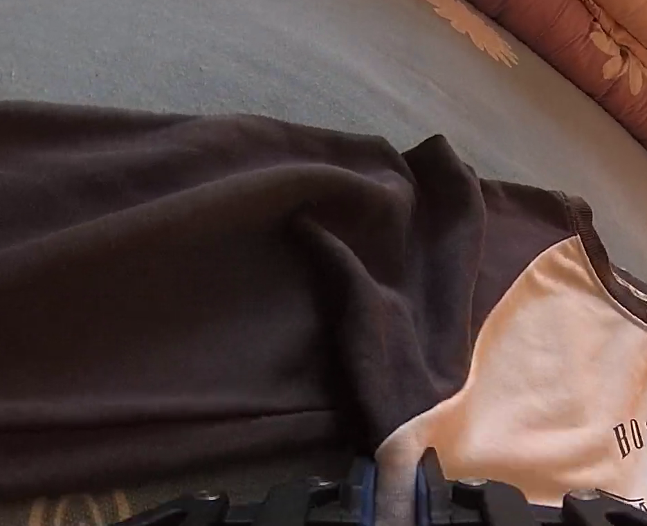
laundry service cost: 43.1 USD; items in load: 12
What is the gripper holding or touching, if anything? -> The light fabric of the shirt
The rolled floral quilt at pixel x=576, y=7 or the cream raglan shirt at pixel x=576, y=381, farther from camera? -> The rolled floral quilt.
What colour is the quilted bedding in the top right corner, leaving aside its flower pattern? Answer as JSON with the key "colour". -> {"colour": "reddish pink"}
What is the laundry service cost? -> 43.1 USD
Estimate depth: the spot at x=211, y=459. -> 5.0 inches.
distance from camera to the spot at x=338, y=461? -> 5.8 inches.
Okay, the blue-grey sheet at pixel x=194, y=21 versus the dark sleeve at pixel x=90, y=284: which one's closer to the camera? -> The dark sleeve.
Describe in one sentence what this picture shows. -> A cream shirt with dark sleeves lies on a blue-grey sheet, with black gripper jaws at the bottom edge and a reddish floral quilt in the top right corner.
